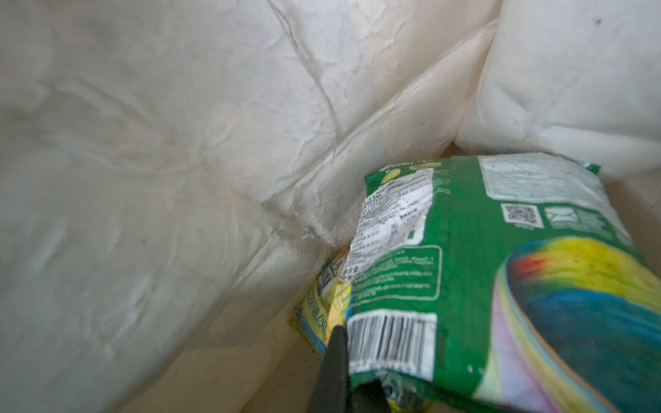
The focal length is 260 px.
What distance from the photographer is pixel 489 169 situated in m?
0.108

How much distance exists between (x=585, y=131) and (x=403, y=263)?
9.9 centimetres

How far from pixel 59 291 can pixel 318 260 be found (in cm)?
13.0

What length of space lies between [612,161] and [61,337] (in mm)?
202

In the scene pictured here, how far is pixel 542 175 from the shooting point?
0.101 meters

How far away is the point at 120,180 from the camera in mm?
70

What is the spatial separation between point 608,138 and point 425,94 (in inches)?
3.06

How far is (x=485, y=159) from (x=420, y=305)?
0.236 feet

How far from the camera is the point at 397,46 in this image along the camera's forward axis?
0.098 m

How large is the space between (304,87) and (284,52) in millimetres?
13

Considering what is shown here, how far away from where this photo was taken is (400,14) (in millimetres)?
87

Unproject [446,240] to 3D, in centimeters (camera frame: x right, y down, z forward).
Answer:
(4.0, 1.1, 8.9)

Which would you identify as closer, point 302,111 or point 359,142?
point 302,111

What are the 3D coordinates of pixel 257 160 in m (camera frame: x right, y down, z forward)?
(-0.028, -0.017, 0.103)

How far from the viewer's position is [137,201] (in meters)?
0.075

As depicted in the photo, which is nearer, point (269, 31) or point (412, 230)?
point (269, 31)

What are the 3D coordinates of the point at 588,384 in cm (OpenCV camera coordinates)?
(6.1, 3.9, 6.0)

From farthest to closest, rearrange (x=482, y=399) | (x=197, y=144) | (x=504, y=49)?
(x=504, y=49) > (x=197, y=144) > (x=482, y=399)

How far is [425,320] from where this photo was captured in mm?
74

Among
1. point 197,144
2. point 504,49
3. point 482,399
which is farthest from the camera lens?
point 504,49

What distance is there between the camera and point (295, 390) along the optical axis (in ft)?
0.776

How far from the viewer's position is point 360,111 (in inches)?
4.52

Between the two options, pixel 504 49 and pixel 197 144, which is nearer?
pixel 197 144
